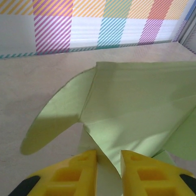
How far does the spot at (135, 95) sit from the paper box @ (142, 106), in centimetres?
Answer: 1.9
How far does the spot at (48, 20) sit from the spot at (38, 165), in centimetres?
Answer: 30.8
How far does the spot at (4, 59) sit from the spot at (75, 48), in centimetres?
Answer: 18.0
